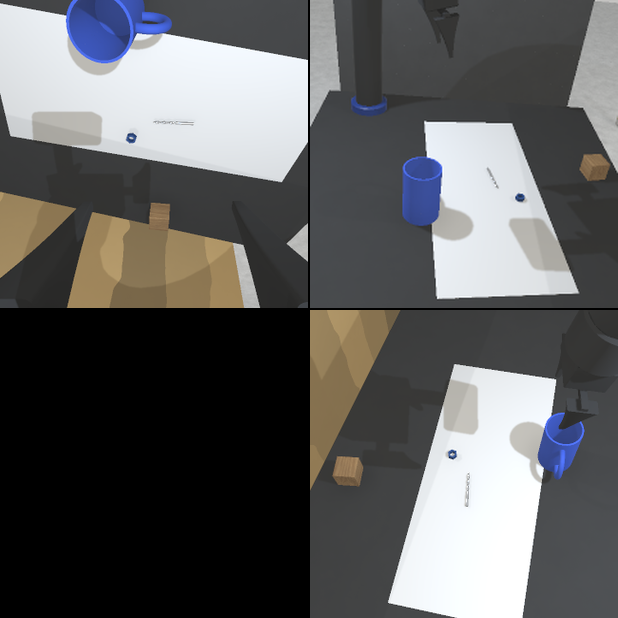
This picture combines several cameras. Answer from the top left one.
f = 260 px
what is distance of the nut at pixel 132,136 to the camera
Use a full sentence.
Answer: The distance from the camera to the nut at pixel 132,136 is 44.9 cm.
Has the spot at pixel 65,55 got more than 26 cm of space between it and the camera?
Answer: Yes
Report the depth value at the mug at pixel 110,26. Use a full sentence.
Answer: The distance from the camera to the mug at pixel 110,26 comes out to 34.7 cm.
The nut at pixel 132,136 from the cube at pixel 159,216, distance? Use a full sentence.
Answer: distance from the nut at pixel 132,136 to the cube at pixel 159,216 is roughly 18.7 cm
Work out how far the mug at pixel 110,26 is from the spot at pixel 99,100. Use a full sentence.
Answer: The straight-line distance between the mug at pixel 110,26 and the spot at pixel 99,100 is 11.5 cm.
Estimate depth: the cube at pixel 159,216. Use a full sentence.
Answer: In this image, the depth of the cube at pixel 159,216 is roughly 53.4 cm.
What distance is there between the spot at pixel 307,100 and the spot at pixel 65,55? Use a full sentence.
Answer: The distance of the spot at pixel 307,100 from the spot at pixel 65,55 is about 36.5 cm.
